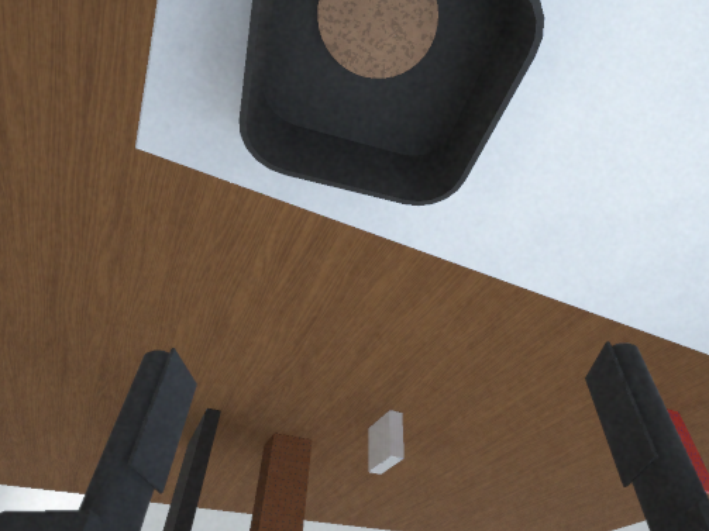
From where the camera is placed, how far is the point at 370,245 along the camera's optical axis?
5.381 feet

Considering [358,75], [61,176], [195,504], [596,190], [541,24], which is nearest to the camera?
[541,24]

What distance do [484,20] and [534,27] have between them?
7.0 cm

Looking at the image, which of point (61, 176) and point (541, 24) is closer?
point (541, 24)

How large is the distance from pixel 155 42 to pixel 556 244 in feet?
1.44

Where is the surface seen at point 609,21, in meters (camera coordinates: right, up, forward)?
(0.195, 0.186, 0.322)

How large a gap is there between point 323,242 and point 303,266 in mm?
155

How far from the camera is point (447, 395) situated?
2486 millimetres

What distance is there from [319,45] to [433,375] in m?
2.16

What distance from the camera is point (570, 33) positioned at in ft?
1.08

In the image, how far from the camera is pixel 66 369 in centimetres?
236.7

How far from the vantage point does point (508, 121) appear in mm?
388

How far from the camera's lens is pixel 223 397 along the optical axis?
2.56 m

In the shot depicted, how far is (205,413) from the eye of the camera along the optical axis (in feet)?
8.72

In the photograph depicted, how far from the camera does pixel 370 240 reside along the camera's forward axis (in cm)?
161.9

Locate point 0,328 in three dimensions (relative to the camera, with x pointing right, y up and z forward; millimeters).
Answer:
(-1543, -272, 2110)

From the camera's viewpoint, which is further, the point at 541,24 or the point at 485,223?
the point at 485,223
